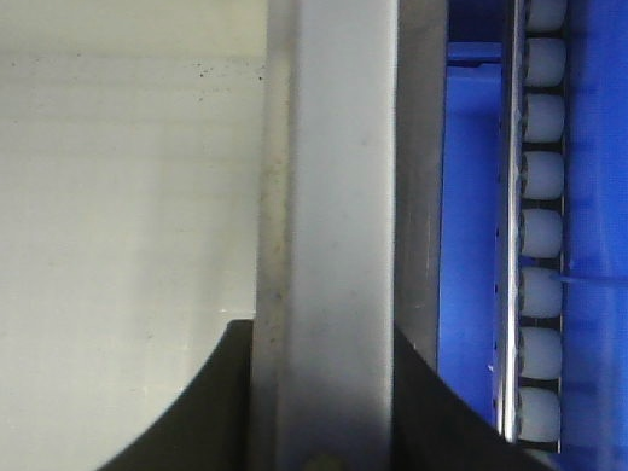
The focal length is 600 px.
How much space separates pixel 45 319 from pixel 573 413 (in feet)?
0.93

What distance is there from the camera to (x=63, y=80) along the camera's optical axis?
1.029 feet

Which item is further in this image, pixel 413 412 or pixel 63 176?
pixel 63 176

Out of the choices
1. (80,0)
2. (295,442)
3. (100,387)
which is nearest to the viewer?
(295,442)

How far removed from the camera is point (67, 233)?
1.013 feet

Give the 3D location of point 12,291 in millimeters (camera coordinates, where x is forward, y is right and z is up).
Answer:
(309, -154, -28)

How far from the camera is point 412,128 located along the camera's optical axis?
35.1cm

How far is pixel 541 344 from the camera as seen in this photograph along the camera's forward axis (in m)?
0.36

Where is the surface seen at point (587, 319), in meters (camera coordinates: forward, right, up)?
(0.311, 0.139, -0.043)

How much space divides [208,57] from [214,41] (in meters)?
0.02

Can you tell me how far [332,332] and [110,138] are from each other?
0.849ft

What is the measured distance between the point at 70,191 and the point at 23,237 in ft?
0.11

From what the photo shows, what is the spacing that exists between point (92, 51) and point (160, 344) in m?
0.15

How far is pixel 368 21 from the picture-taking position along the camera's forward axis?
8.4cm

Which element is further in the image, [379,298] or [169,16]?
[169,16]

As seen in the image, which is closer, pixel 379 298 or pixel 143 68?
pixel 379 298

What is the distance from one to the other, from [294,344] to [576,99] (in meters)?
0.32

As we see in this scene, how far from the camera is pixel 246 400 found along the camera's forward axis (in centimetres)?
10.5

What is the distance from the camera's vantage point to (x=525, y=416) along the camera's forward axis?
0.36m

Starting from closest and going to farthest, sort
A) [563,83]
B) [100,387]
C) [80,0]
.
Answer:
[80,0]
[100,387]
[563,83]

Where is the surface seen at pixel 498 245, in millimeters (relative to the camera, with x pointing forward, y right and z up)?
(383, 117, -6)

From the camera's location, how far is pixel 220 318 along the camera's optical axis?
0.30 meters

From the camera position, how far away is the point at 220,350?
11.2 cm
